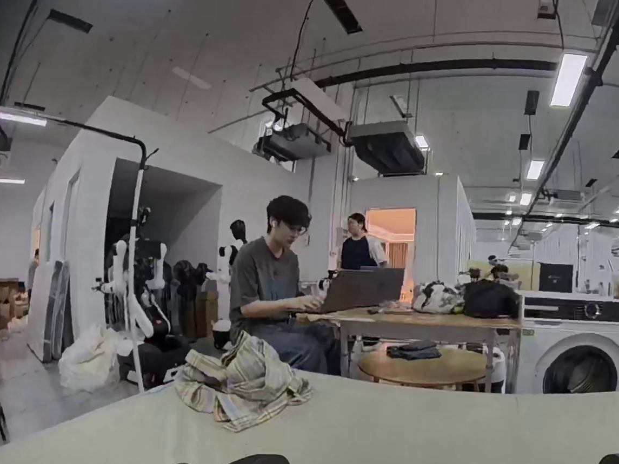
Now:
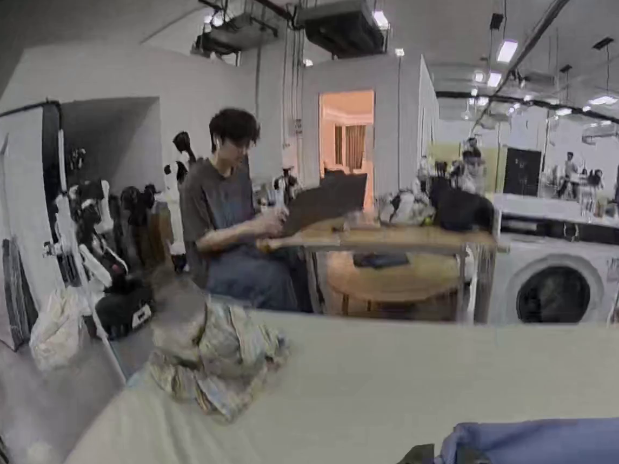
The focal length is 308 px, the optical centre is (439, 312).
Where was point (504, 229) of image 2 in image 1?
[528, 313]
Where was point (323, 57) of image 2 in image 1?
[370, 174]
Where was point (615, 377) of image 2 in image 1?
out of view
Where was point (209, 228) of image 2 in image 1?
[256, 297]
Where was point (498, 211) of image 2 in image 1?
[521, 296]
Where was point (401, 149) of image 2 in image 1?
[440, 266]
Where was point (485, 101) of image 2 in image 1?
[518, 221]
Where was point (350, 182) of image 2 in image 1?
[388, 274]
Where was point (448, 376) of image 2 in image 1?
[465, 426]
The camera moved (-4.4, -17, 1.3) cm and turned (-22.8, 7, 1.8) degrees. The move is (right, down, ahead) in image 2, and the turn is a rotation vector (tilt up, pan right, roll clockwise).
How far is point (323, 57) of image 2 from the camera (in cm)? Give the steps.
Same point in image 1: (370, 174)
Lens distortion: too large to triangulate
Depth by eye ≈ 430.1 cm
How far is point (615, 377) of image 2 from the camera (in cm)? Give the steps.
Same point in image 1: out of view, so can't triangulate
Depth by eye ≈ 69.5 cm
